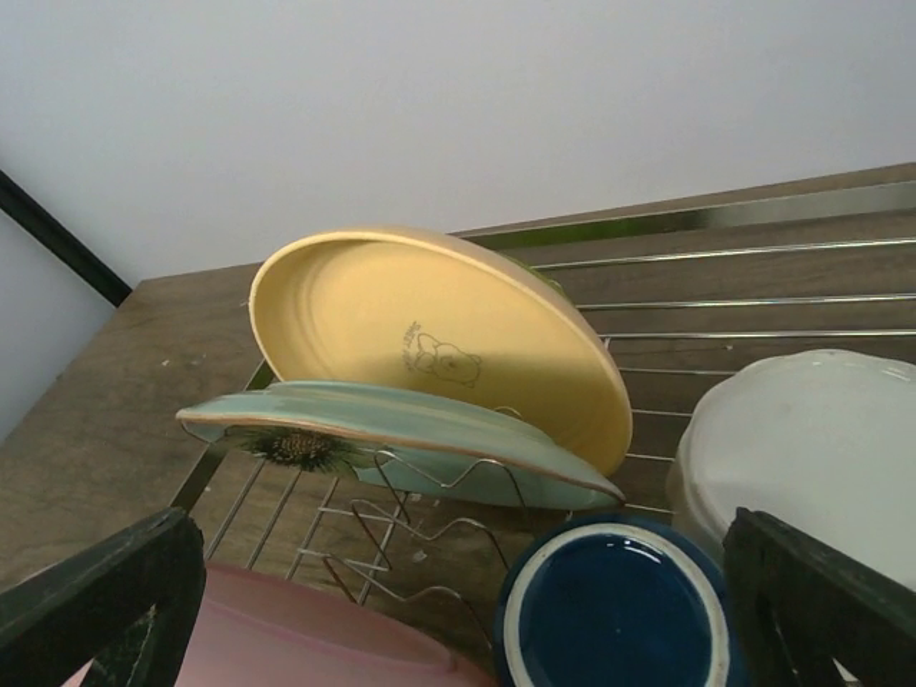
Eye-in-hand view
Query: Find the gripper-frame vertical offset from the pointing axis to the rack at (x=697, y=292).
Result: 6.4 centimetres down.
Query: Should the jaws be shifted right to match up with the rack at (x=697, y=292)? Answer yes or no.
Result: Yes.
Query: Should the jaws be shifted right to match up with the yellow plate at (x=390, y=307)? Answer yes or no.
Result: No.
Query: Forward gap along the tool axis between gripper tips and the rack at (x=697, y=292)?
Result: 30.7 centimetres.
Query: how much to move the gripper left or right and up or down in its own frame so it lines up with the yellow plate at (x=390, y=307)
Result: 3.7 centimetres to the left, then 3.1 centimetres down.
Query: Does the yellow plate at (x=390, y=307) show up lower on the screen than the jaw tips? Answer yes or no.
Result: No.
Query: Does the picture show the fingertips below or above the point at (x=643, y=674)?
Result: Above.
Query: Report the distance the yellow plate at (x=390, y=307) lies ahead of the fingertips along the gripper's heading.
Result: 18.9 centimetres.
